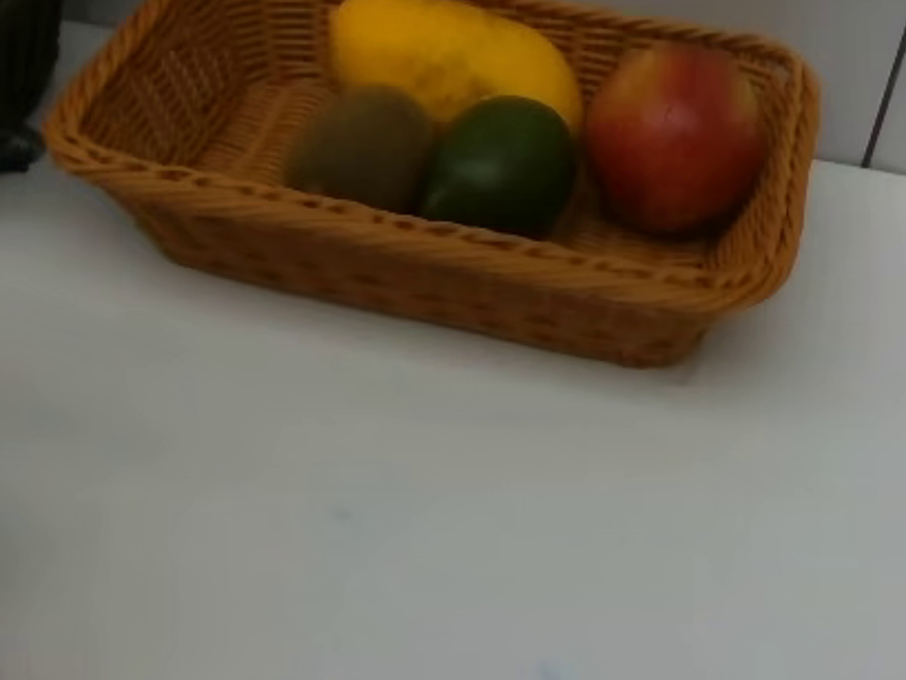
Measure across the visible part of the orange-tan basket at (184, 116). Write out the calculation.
Actual size: about 30.1 cm
Opposite edges: (79, 75), (802, 223)
Size in the image = sqrt((802 - 79)^2 + (223 - 75)^2) = 738 px
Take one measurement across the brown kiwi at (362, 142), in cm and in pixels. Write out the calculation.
Actual size: about 5.1 cm
Opposite edges: (305, 130), (426, 157)
Size in the image = sqrt((426 - 305)^2 + (157 - 130)^2) = 124 px
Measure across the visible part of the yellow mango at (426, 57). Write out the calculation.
Actual size: about 11.5 cm
Opposite edges: (332, 39), (577, 86)
Size in the image = sqrt((577 - 332)^2 + (86 - 39)^2) = 249 px
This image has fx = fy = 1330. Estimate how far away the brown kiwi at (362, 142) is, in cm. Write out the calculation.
Depth = focal length * actual size / size in the image = 1330 * 5.1 / 124 = 54.7 cm
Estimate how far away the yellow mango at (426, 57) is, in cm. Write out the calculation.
Depth = focal length * actual size / size in the image = 1330 * 11.5 / 249 = 61.4 cm
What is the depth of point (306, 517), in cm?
49.0
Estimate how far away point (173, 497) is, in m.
0.490
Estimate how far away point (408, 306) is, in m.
0.556
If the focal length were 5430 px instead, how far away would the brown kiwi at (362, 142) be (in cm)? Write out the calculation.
Depth = focal length * actual size / size in the image = 5430 * 5.1 / 124 = 223.3 cm
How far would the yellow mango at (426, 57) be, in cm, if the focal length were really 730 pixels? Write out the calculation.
Depth = focal length * actual size / size in the image = 730 * 11.5 / 249 = 33.7 cm
